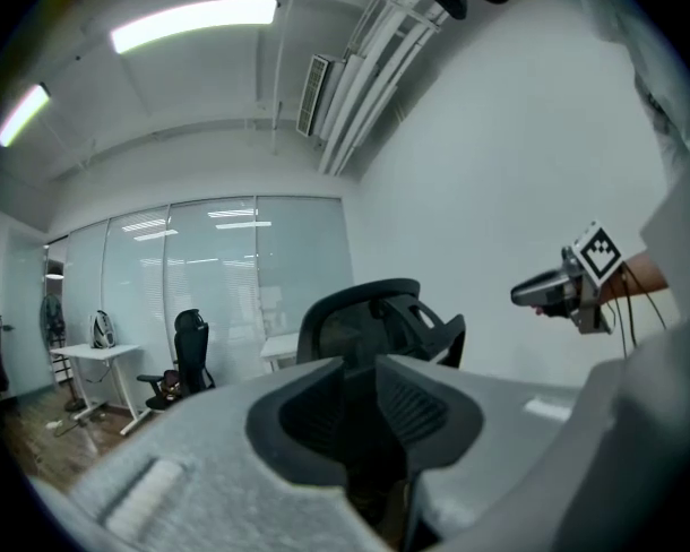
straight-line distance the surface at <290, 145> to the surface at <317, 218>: 1.44 metres
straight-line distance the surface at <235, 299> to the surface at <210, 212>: 1.20 metres
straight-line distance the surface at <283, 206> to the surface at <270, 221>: 0.29 metres
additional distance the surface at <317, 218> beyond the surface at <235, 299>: 0.57 metres
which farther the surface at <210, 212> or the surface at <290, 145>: the surface at <290, 145>
